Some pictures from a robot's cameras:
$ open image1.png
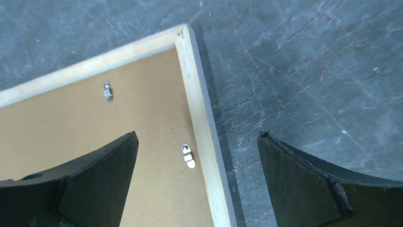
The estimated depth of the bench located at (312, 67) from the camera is 17.9 centimeters.
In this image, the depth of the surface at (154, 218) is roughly 21.9 centimeters.
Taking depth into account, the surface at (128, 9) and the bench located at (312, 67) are 19.6 centimeters apart.
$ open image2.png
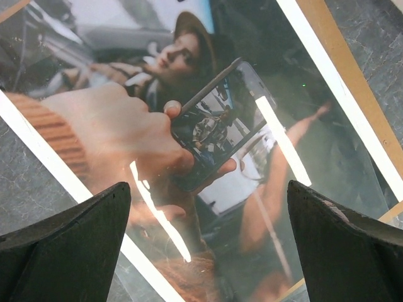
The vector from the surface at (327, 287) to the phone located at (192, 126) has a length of 20.5 centimeters.
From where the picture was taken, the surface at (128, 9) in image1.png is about 23.1 centimeters away.
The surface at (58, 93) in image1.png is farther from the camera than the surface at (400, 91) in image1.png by 9.7 centimeters.
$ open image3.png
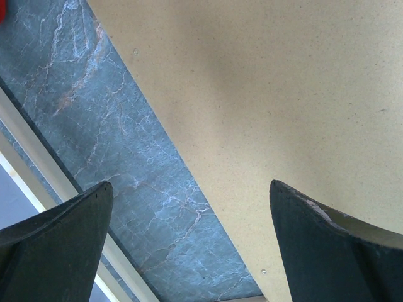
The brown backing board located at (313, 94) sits 19.5 centimeters from the camera.
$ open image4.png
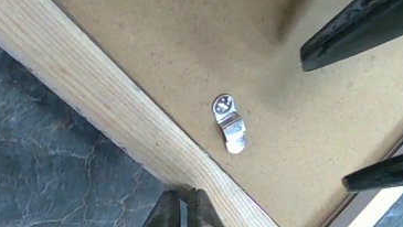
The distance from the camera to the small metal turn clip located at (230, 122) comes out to 15.5 centimeters.
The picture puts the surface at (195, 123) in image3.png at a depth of 22.4 centimeters.
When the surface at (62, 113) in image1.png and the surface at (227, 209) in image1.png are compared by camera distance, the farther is the surface at (62, 113) in image1.png.
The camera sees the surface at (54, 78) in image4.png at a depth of 11.1 centimeters.
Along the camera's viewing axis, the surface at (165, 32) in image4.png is 13.3 centimeters out.
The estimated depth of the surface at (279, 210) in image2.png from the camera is 29.9 centimeters.
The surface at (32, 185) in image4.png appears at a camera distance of 14.1 centimeters.
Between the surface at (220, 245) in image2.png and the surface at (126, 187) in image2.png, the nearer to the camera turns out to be the surface at (126, 187) in image2.png.
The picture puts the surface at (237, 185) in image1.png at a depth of 19.6 centimeters.
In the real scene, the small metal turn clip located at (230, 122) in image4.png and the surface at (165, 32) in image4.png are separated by 3.9 centimeters, point to point.
